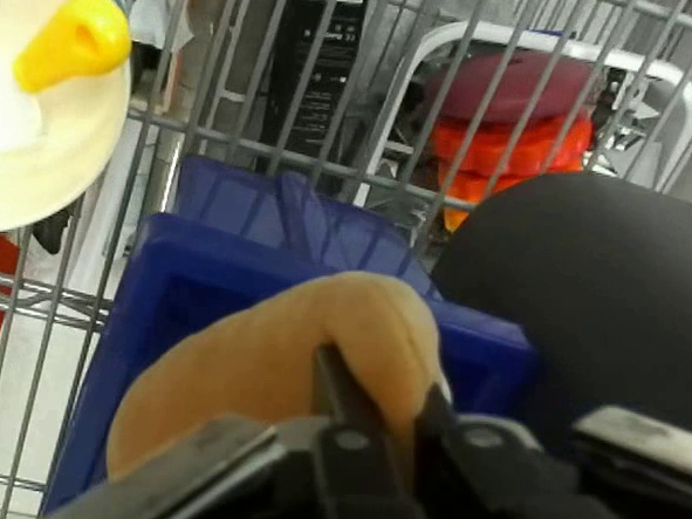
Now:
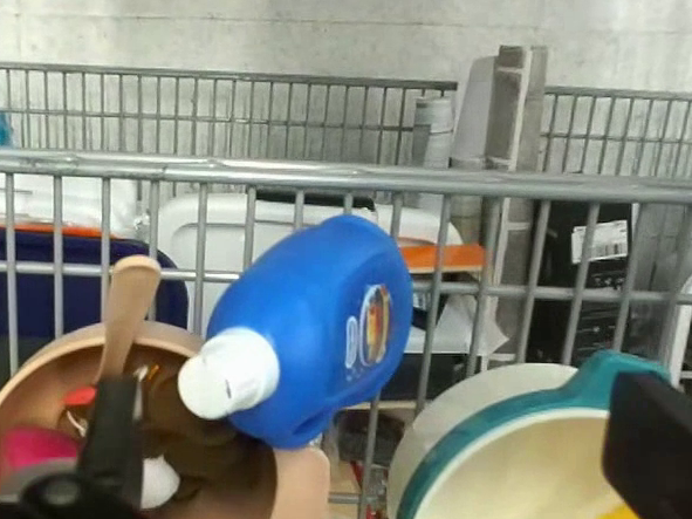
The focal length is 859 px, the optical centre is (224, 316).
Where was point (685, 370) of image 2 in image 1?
[395, 141]
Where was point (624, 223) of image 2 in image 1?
out of view
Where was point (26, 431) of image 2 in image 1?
out of view
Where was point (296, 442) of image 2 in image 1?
out of view
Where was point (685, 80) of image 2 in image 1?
out of view
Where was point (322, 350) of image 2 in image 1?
out of view
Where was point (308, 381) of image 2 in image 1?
out of view
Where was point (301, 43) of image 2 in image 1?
out of view
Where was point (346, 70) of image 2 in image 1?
out of view
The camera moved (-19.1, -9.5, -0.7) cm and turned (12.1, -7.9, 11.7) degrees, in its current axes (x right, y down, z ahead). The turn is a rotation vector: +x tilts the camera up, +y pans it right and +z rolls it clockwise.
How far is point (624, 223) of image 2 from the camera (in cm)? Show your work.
Same point in image 1: out of view, so can't triangulate
Depth by eye ≈ 82.3 cm
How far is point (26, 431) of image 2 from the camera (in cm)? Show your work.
Same point in image 1: out of view, so can't triangulate
Depth by eye ≈ 34.7 cm
